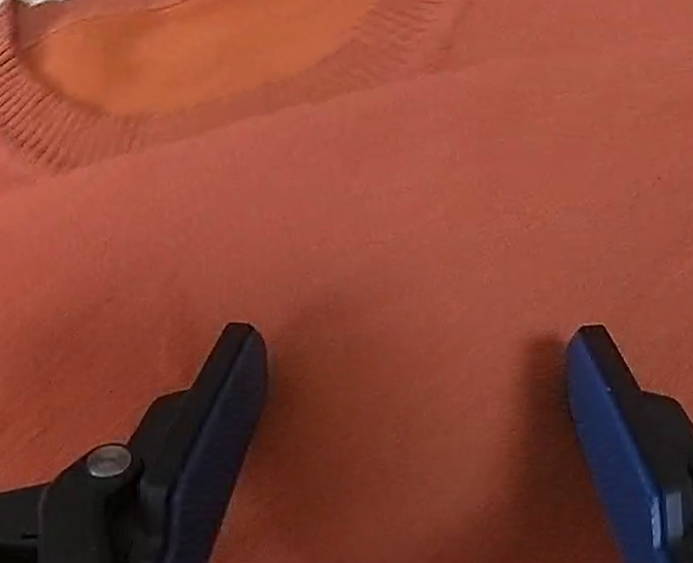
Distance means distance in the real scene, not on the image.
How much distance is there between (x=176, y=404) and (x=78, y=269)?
0.062 meters

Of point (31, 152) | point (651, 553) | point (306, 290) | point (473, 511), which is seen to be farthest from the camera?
point (31, 152)

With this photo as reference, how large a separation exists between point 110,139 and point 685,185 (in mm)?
151

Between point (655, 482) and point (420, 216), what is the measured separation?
82 millimetres

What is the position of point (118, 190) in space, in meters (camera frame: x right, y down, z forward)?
(-0.059, -0.021, 0.154)

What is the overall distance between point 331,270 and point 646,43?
0.369ft

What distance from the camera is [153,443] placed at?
0.288 feet

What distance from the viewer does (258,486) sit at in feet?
0.392

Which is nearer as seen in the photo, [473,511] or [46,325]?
[473,511]

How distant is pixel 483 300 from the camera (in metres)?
0.131

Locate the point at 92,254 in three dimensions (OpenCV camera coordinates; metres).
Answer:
(-0.061, -0.005, 0.145)

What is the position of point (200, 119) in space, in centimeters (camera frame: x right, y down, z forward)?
(-4.0, -4.3, 16.5)

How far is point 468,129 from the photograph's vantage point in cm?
15.1

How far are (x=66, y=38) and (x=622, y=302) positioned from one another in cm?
18.4

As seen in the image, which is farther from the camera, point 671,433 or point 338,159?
point 338,159

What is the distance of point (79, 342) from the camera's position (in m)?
0.134

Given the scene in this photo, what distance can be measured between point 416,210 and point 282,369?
0.151 feet

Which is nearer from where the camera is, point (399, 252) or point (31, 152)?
point (399, 252)

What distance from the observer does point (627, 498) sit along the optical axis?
3.14 inches

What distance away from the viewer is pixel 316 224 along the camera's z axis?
0.142 metres

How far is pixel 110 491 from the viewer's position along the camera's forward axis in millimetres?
77

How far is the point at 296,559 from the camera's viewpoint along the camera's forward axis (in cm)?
11.3

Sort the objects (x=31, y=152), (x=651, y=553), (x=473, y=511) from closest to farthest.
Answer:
(x=651, y=553) → (x=473, y=511) → (x=31, y=152)
